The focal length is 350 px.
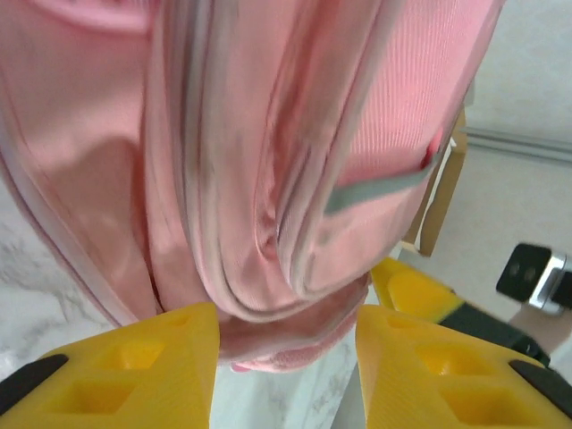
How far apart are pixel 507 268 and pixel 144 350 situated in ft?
0.876

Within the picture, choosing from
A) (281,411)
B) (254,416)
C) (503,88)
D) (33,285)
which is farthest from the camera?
(503,88)

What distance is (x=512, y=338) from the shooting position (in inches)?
7.08

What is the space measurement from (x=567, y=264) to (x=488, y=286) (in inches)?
20.23

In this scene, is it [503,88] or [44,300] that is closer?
[44,300]

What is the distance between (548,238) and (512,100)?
0.266m

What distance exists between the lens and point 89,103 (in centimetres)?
12.5

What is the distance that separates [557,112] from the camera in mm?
592

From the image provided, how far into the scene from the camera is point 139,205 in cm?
14.9

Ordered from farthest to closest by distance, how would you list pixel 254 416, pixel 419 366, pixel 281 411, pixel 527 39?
1. pixel 527 39
2. pixel 281 411
3. pixel 254 416
4. pixel 419 366

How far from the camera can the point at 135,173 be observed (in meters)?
0.144

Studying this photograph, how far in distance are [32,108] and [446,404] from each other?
0.450 feet

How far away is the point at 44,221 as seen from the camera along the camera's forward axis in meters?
0.126

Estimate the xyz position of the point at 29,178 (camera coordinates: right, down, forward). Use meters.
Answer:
(-0.085, -0.012, 0.116)

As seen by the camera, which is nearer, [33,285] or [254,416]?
[33,285]

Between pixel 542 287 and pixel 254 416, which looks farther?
pixel 254 416

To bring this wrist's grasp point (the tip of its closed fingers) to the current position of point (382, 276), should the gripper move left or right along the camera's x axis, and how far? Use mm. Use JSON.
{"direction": "right", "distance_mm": 56}

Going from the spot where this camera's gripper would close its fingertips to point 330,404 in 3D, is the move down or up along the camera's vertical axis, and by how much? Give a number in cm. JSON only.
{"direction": "down", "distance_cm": 30.4}

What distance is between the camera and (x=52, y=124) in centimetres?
11.8

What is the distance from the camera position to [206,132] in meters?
0.097

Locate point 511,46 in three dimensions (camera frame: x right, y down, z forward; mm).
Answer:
(335, -246, 511)

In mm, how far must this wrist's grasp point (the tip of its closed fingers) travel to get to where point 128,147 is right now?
95

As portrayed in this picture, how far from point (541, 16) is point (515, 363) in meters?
0.558

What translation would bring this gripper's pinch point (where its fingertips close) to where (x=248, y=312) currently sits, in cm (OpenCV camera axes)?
(-1.5, 0.9, 4.1)

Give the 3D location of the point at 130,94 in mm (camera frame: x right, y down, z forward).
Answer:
(-59, -45, 132)

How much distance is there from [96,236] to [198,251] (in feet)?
0.180

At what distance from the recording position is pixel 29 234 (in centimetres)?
13.0
